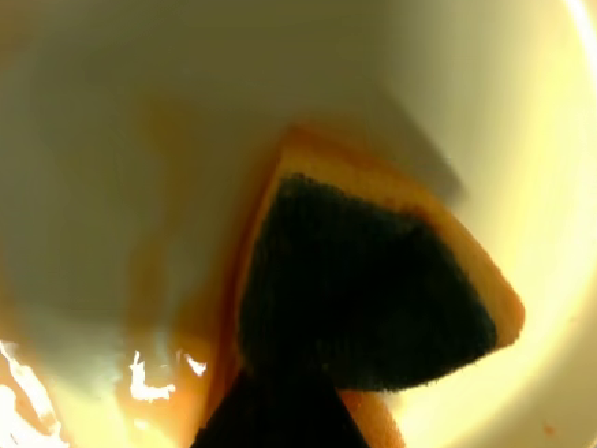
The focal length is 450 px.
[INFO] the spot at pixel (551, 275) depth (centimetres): 11.8
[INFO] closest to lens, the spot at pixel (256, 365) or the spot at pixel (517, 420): spot at pixel (256, 365)
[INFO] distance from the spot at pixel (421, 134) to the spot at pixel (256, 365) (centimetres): 5.9
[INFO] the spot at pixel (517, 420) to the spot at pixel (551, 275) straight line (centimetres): 4.8
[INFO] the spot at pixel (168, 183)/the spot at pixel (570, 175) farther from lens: spot at pixel (570, 175)
